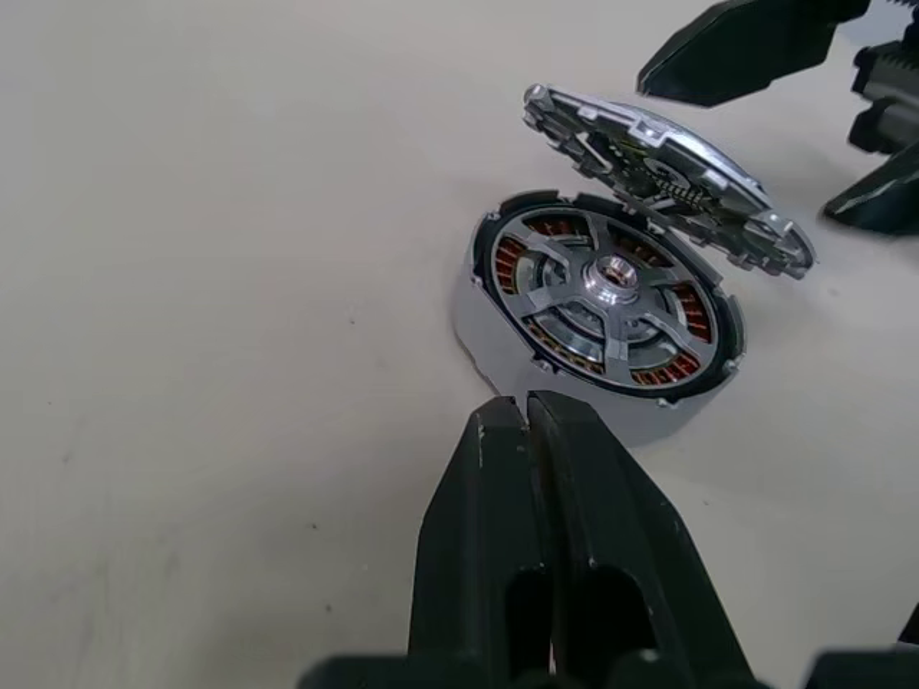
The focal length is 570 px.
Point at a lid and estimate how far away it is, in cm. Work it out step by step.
Position in the image: (665, 171)
Endpoints: (538, 85), (807, 269)
Size in the image = sqrt((807 - 538)^2 + (269 - 85)^2) = 326 px
Actual size ≈ 9.2 cm
Distance from the camera = focal length * actual size / size in the image = 570 * 9.2 / 326 = 16.1 cm
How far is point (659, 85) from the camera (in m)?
0.173
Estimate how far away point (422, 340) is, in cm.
18.6
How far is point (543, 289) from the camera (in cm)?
17.2
